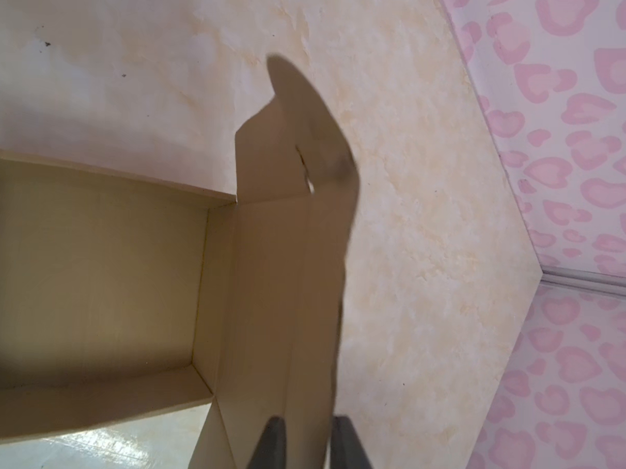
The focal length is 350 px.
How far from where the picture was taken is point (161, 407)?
0.803 ft

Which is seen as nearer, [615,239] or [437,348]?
[437,348]

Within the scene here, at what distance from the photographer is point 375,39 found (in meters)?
0.420

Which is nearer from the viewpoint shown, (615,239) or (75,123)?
(75,123)

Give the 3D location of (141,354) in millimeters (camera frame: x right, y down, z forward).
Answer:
(-138, 90, 276)

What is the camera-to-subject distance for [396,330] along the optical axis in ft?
1.627

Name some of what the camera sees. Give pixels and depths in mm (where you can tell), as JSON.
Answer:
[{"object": "paper box", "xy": [80, 304], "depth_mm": 249}, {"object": "raised lid", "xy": [279, 278]}, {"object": "table", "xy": [93, 36], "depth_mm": 249}]

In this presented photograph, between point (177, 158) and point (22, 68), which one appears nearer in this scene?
point (22, 68)

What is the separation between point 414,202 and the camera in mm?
494

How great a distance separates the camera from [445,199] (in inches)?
21.36

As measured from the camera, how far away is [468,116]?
559 mm

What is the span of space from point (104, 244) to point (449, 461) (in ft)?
2.176

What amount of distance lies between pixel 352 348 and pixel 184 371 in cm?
22.2

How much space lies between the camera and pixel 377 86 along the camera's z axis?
429mm

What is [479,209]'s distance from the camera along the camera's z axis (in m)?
0.606

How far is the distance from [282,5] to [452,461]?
724 mm

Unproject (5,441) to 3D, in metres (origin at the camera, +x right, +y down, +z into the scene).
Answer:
(-0.173, 0.109, 0.191)

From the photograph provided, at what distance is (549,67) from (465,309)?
1.223 ft
